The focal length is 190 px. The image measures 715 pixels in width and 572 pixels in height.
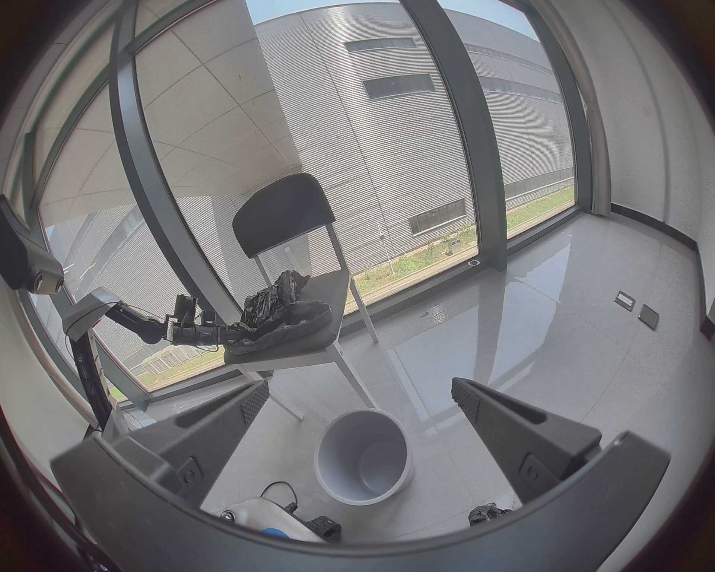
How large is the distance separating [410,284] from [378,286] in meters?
0.192

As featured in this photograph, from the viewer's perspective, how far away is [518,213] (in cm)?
104.5

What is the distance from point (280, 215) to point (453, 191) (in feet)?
2.872

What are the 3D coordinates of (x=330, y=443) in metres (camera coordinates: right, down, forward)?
(-0.066, 0.406, 0.412)

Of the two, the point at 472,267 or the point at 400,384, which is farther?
the point at 472,267

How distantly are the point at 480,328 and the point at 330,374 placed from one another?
2.362 feet

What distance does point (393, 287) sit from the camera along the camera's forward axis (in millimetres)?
1084

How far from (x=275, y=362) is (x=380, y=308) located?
0.687 meters

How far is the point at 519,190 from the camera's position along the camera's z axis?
967 mm

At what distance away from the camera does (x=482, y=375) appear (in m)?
0.590

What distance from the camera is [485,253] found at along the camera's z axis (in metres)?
1.039

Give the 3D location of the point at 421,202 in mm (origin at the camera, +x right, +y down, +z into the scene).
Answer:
(333, -424, 903)

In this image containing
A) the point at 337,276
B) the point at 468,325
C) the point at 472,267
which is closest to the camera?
the point at 337,276

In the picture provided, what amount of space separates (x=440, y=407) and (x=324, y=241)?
0.820 m

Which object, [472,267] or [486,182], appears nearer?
[486,182]

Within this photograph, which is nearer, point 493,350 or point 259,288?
point 493,350

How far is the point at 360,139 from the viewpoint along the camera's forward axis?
725 mm

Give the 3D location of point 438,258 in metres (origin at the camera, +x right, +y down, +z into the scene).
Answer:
(0.478, -0.161, 1.061)

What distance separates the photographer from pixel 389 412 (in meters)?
0.619

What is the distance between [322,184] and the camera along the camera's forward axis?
79.0cm

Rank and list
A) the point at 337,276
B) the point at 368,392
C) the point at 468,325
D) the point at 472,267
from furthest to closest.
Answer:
the point at 472,267 > the point at 468,325 > the point at 337,276 > the point at 368,392

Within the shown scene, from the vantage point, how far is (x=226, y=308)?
823mm

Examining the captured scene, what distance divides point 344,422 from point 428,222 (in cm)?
95.5
